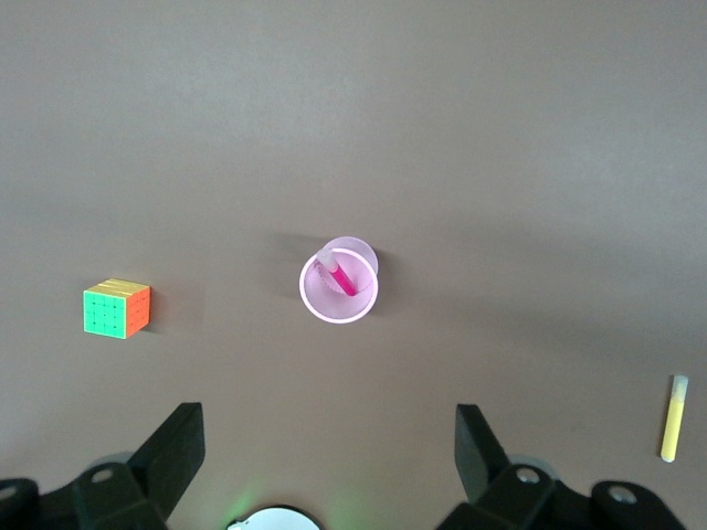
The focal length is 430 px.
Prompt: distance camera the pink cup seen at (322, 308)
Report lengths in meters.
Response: around 0.518 meters

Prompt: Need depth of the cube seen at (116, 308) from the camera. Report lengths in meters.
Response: around 0.565 meters

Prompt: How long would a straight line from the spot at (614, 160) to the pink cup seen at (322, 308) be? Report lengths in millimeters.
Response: around 401 millimeters

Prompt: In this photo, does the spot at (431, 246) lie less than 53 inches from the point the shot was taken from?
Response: yep

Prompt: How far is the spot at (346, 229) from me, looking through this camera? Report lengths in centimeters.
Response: around 57.1 centimeters

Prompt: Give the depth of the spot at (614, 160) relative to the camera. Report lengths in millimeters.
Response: around 521 millimeters

